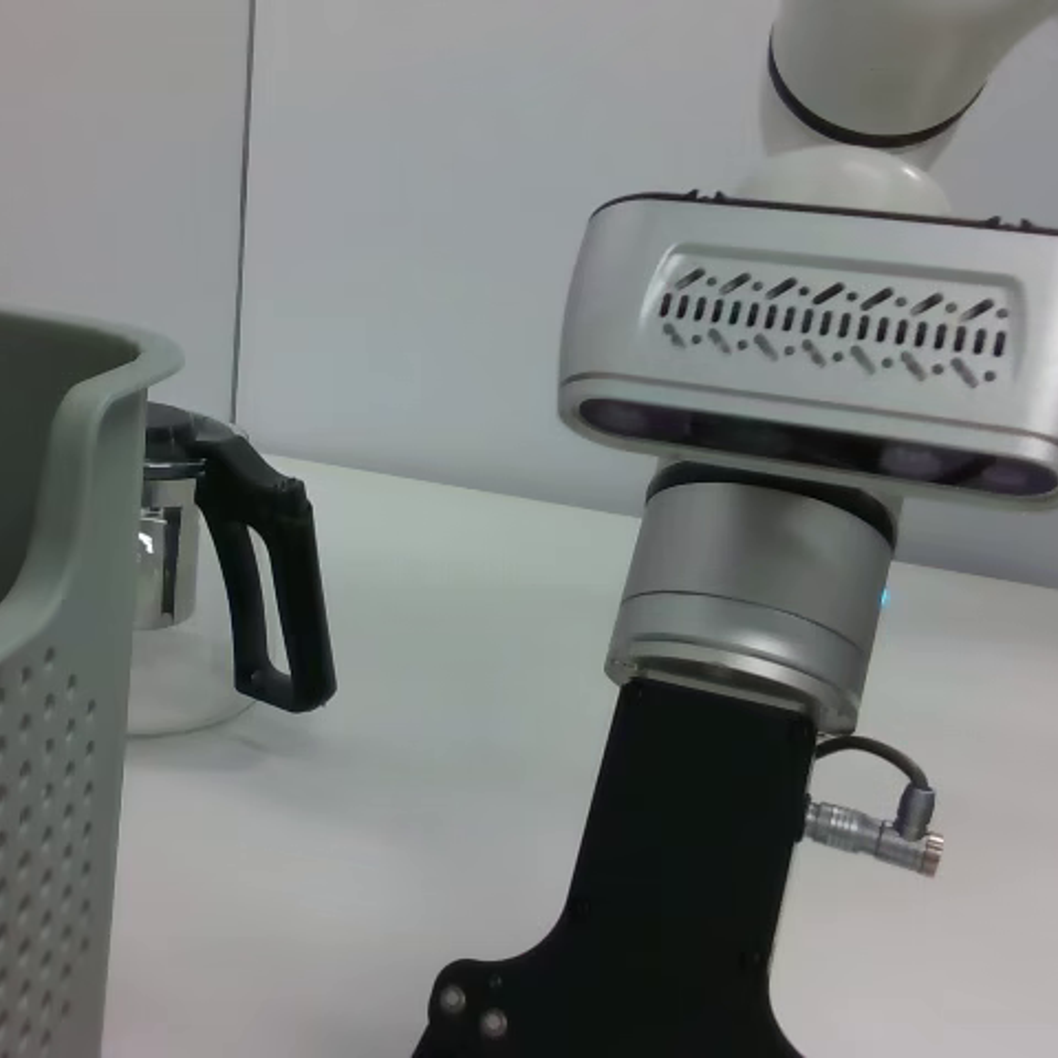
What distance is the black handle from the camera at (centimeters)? 49.7
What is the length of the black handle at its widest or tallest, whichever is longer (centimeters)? 10.7
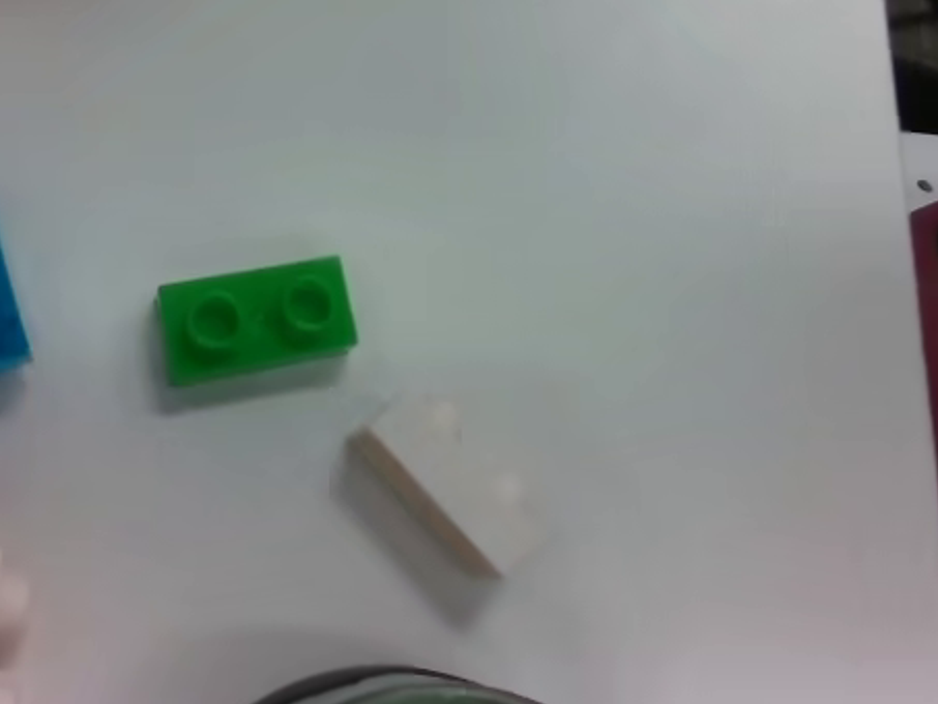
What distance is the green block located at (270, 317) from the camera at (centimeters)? 20.6
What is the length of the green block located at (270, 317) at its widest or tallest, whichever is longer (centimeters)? 3.1
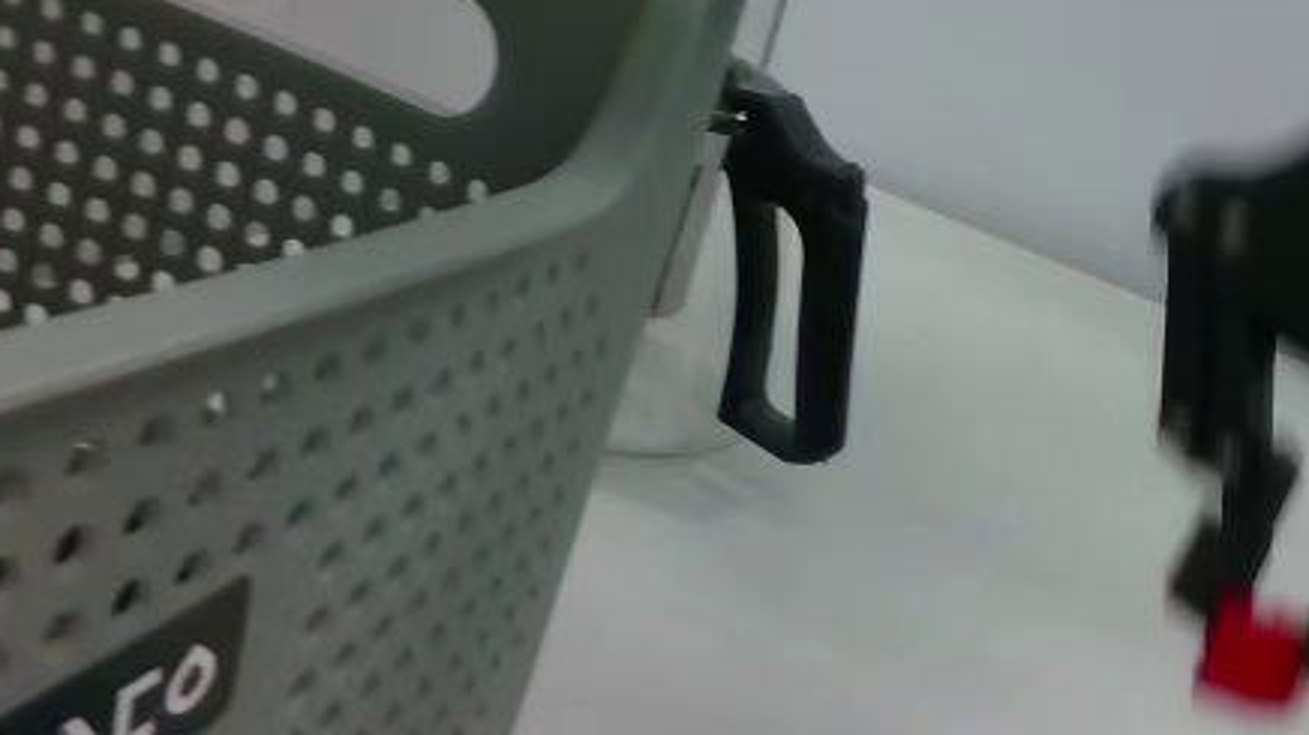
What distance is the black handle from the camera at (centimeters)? 52.2
